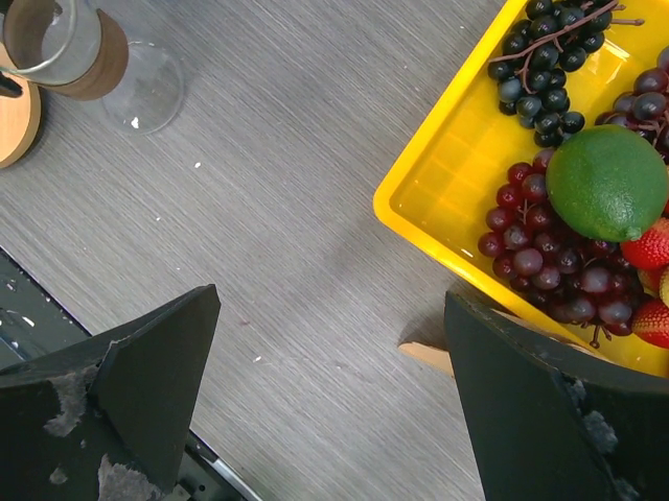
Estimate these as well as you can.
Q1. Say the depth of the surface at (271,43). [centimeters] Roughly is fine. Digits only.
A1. 36

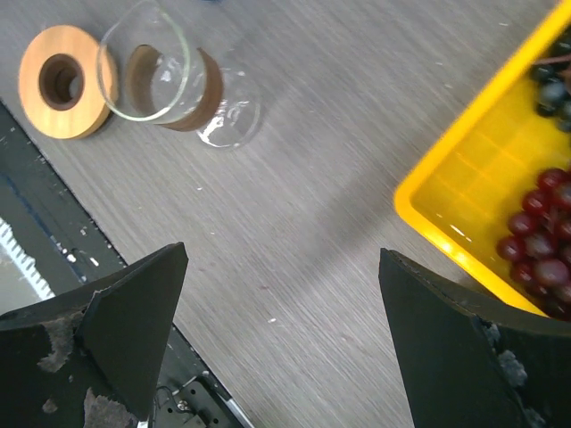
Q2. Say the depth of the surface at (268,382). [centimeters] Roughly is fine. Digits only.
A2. 37

